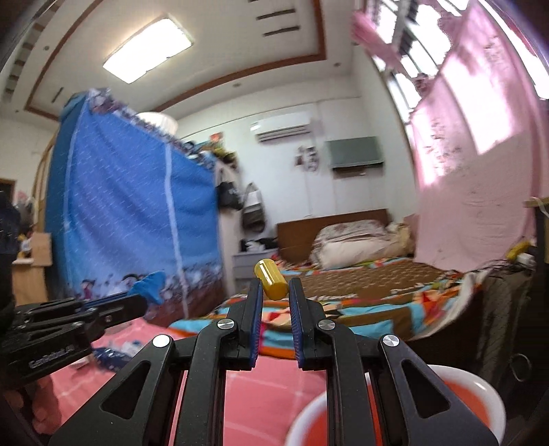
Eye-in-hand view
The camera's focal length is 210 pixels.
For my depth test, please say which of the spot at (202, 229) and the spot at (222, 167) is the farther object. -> The spot at (222, 167).
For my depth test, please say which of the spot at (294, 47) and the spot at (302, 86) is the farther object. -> The spot at (302, 86).
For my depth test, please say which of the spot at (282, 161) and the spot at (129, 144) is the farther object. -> The spot at (282, 161).
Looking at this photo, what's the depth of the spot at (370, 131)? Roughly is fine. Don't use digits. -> Eight feet.
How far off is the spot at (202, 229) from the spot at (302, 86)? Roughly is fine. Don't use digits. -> Nine feet.
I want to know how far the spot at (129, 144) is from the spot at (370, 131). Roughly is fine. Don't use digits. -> Nine feet.
